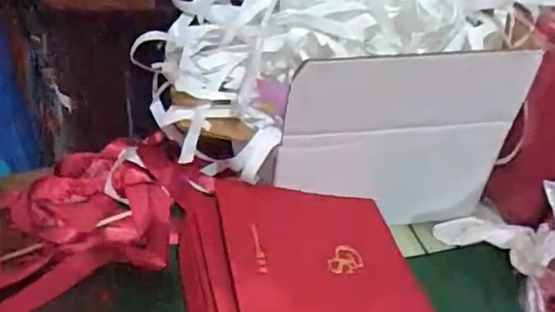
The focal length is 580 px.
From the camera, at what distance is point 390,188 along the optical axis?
0.491 meters

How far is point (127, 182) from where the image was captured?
1.618ft

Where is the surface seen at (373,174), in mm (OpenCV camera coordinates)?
(78, 15, 478)

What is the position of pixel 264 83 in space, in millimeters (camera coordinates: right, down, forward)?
(-10, -51, 399)

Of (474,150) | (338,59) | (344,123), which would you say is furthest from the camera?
(474,150)

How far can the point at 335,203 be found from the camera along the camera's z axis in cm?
46.8

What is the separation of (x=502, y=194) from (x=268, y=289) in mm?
269

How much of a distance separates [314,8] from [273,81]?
0.190 feet

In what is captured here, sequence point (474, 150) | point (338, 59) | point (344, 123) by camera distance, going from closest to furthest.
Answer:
1. point (338, 59)
2. point (344, 123)
3. point (474, 150)

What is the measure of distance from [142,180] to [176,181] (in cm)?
2.9

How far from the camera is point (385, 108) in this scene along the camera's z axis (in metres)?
0.423

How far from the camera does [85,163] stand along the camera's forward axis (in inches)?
20.60

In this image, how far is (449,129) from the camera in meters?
0.454

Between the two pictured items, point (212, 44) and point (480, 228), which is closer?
point (212, 44)

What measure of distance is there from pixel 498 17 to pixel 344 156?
0.162 m

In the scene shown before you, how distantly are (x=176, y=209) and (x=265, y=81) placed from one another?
0.543ft

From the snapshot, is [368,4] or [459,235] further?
[459,235]

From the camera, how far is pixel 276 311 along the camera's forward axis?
0.359 meters

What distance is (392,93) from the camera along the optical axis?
41.3cm

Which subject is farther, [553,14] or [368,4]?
[553,14]

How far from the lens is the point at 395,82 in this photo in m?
0.404

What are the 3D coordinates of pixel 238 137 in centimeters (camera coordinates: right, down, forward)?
(-2.9, -1.4, 41.8)
